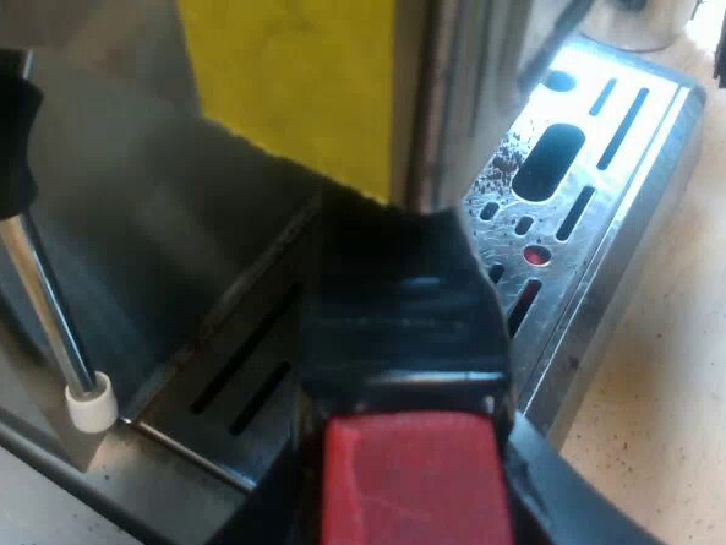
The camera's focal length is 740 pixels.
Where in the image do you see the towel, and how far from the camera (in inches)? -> not visible
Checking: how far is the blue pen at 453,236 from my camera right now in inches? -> blue pen not visible
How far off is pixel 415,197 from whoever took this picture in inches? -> 3.0 in
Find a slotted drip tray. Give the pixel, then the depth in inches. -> 606,213, 12.4 in
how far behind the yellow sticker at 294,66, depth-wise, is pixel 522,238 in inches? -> 9.3 in
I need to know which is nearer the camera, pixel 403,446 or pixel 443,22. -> pixel 443,22
